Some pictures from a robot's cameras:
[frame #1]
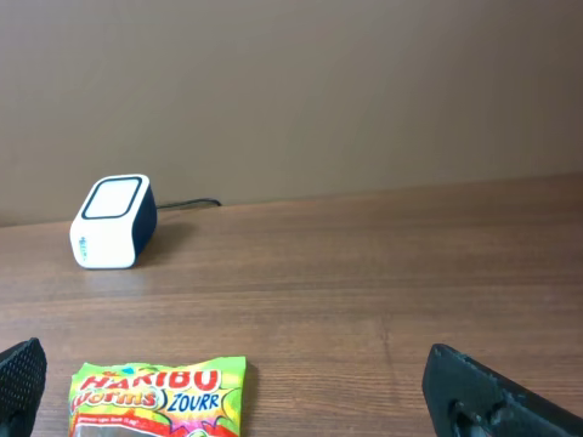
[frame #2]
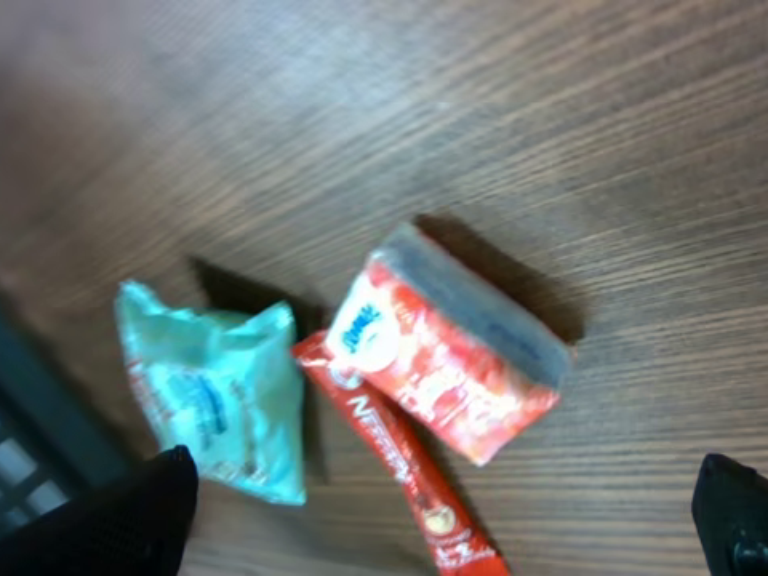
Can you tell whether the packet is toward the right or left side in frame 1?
Left
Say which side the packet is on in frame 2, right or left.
Left
